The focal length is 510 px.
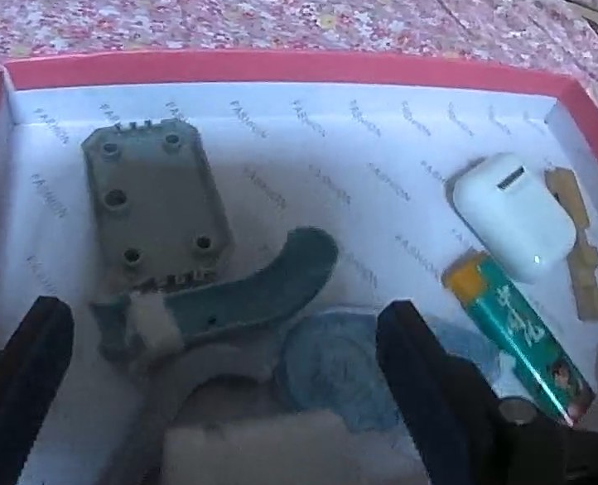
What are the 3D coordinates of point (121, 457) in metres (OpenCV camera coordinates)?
(-0.045, 0.059, 0.121)

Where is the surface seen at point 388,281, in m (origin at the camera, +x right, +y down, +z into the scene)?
(0.033, 0.015, 0.185)

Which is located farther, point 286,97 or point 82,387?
point 286,97

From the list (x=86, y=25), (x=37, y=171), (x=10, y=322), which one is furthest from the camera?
(x=86, y=25)

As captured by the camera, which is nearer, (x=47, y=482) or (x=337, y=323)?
(x=47, y=482)

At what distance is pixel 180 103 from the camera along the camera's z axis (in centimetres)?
19.5

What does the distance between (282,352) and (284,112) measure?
0.109m

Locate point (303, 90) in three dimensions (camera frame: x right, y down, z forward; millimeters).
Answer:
(3, -64, 209)

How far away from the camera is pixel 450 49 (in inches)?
13.07

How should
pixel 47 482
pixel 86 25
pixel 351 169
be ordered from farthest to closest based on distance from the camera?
pixel 86 25 > pixel 351 169 > pixel 47 482

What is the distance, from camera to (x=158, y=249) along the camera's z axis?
0.163 metres

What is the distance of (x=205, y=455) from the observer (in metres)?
0.106

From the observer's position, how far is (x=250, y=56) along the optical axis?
19.0cm

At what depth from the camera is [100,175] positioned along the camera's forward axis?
0.560 feet

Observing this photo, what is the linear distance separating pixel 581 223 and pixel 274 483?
0.184 meters

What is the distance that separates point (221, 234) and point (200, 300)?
2.8 centimetres

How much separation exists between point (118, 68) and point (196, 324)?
0.102 meters

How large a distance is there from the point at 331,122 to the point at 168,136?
75 mm

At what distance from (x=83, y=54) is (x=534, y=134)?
228 mm

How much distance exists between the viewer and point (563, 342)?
19.1cm

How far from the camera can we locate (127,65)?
0.176 m

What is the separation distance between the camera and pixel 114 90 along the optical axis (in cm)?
18.2

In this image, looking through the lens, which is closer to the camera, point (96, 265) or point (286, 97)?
point (96, 265)
